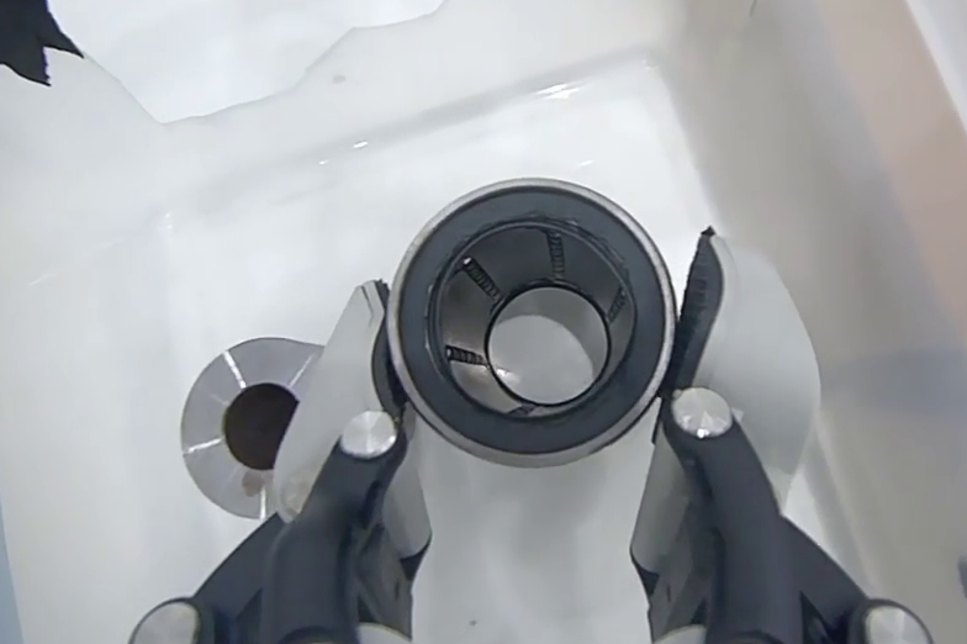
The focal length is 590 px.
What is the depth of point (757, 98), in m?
0.14
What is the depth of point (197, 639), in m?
0.07
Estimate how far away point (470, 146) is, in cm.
18.5
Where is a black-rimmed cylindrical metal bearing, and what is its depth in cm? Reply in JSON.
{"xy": [550, 342], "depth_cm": 17.2}
